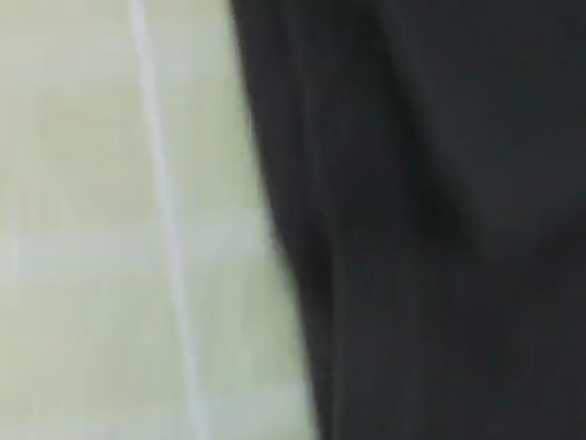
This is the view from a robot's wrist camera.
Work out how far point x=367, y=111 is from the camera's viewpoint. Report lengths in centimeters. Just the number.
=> 25
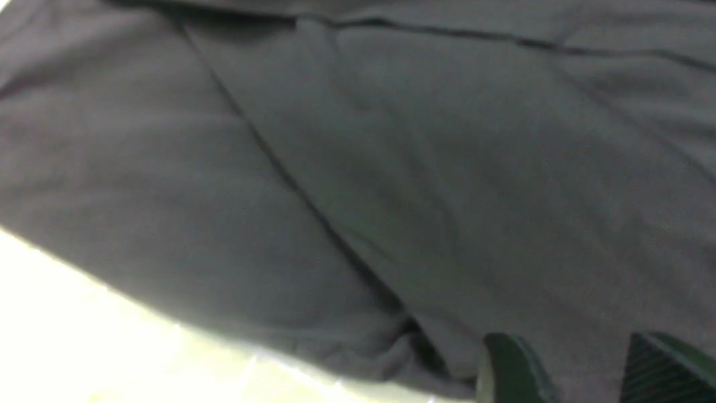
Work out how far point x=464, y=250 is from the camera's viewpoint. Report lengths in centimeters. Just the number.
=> 36
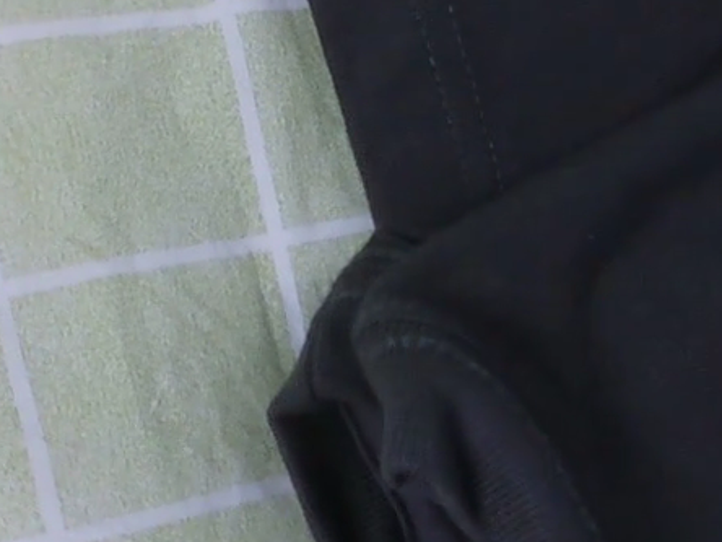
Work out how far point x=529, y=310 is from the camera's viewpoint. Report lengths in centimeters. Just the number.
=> 22
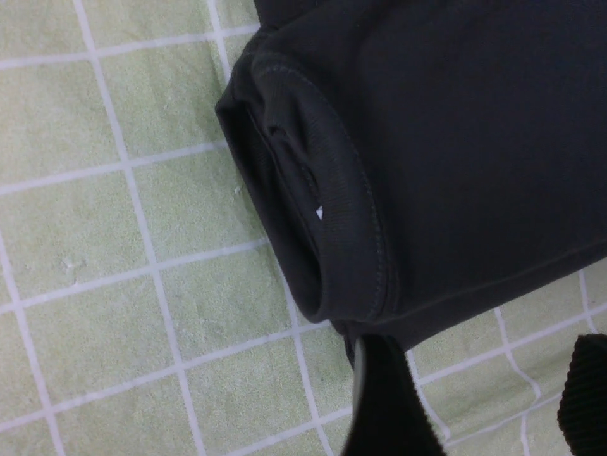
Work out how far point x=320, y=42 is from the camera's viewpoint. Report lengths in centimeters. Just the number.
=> 19
